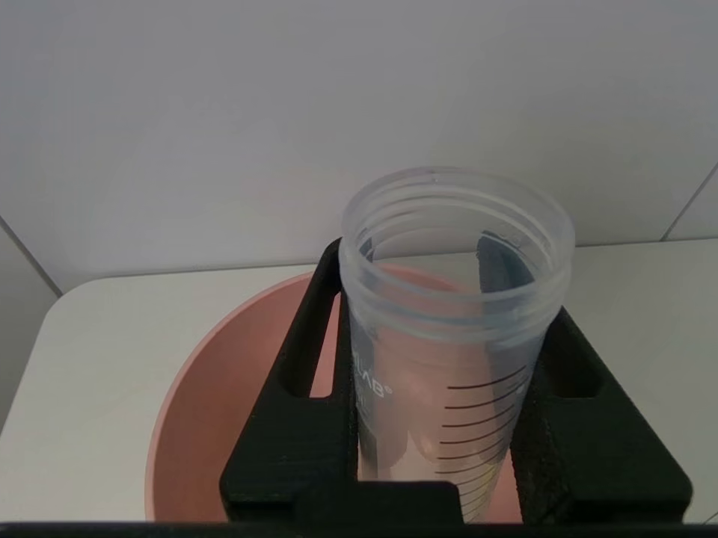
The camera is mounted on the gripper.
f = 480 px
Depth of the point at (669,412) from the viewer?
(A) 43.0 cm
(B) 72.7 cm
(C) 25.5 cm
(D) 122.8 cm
C
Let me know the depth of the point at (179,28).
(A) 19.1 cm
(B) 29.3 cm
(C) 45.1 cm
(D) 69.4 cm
A
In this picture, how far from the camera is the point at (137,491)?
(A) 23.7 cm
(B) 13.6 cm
A
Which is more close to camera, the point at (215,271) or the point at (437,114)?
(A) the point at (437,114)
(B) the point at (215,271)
A
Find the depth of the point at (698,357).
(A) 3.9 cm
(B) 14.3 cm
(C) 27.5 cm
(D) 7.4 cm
C
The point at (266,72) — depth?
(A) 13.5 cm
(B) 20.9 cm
B
